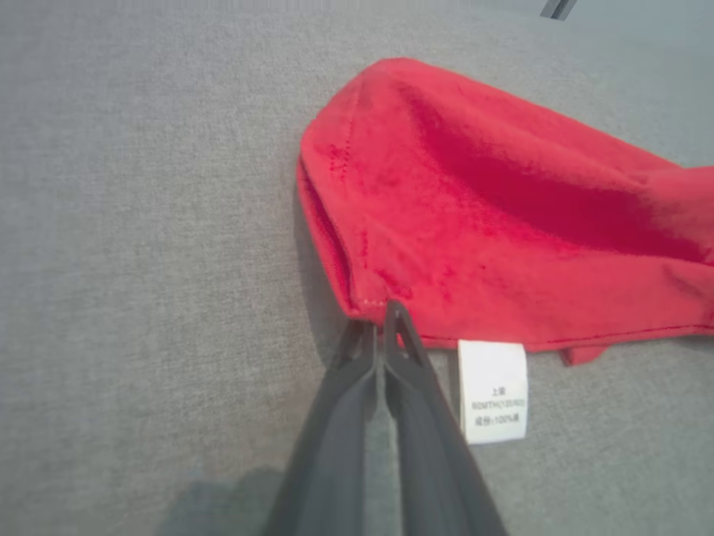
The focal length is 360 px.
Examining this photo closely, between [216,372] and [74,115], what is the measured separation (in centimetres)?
11.7

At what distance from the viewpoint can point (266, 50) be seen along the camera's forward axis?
0.197 meters

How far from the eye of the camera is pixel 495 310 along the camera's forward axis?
0.130 m

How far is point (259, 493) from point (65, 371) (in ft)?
0.204

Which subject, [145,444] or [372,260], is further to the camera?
[372,260]

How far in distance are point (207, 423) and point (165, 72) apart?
0.153m

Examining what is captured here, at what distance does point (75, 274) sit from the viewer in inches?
4.53

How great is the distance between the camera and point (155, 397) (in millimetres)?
103

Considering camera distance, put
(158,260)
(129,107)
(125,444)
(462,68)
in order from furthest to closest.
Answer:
(462,68) → (129,107) → (158,260) → (125,444)

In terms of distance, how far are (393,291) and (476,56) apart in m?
0.206

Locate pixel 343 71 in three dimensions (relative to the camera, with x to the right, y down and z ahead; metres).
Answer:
(-0.007, -0.105, 0.201)

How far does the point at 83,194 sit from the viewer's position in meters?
0.129

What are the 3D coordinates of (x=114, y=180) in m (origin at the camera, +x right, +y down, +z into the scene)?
(-0.085, -0.031, 0.135)

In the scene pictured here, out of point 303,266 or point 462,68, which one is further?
point 462,68

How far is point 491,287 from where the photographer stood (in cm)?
13.3

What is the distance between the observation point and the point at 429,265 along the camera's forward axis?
133 millimetres

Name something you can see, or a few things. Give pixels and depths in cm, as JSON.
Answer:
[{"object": "white label", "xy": [491, 391], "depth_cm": 12.0}]

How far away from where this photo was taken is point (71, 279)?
11.4cm
